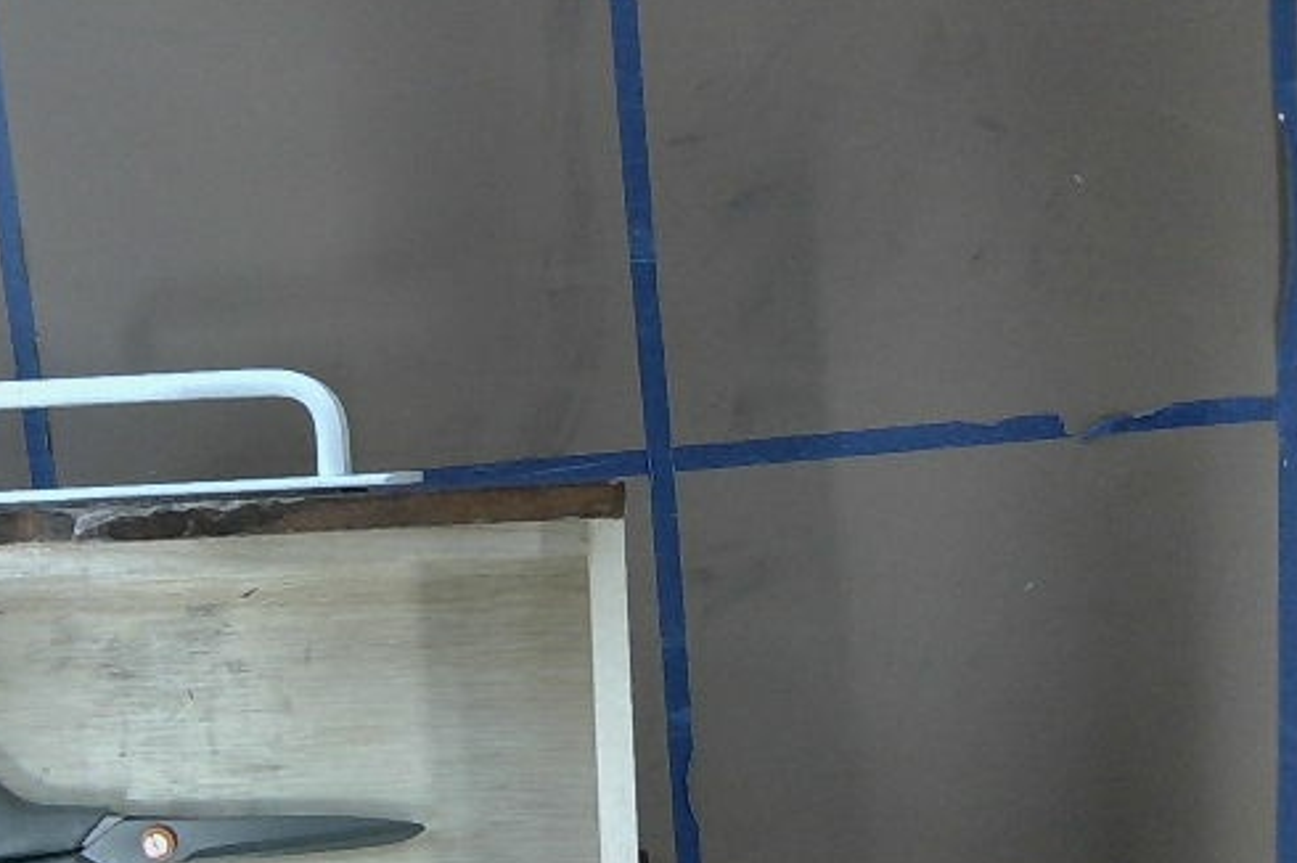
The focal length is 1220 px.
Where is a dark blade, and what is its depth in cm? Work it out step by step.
Location: (133, 843)
Edge pixels: (85, 845), (408, 838)
Apparent size = √((408 − 85)² + (845 − 838)²) = 323 px
Actual size ≈ 10.0 cm
Distance = focal length × actual size / apparent size = 1220 × 10.0 / 323 = 37.8 cm
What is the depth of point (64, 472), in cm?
49.1
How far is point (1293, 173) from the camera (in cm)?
45.4
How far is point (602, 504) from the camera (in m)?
0.307
